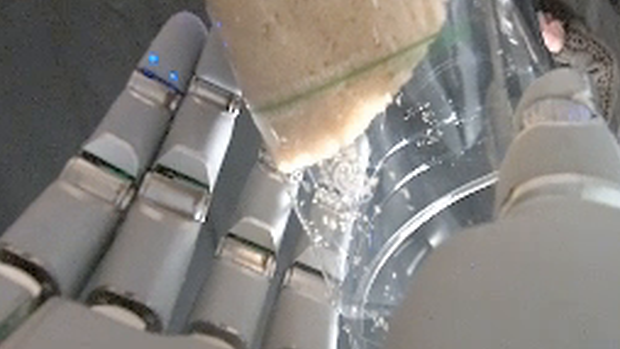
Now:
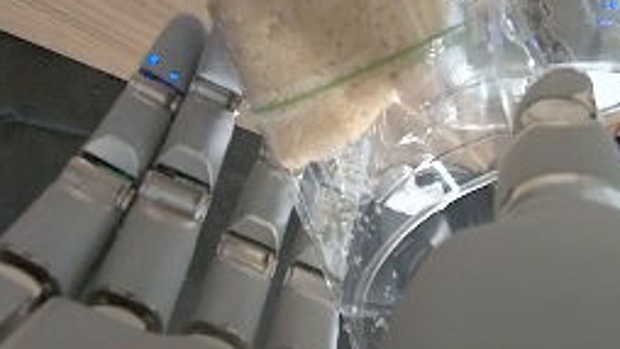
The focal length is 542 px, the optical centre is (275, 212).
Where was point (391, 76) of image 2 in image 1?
moved
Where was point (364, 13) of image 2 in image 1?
moved
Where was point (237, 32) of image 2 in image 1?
moved
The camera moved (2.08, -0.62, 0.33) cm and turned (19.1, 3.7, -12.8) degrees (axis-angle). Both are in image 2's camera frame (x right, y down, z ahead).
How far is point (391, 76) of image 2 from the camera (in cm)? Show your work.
In image 1: it moved, so can't triangulate
Depth ≈ 10.2 cm
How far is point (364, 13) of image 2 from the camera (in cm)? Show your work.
In image 1: it moved, so can't triangulate
Depth ≈ 10.0 cm
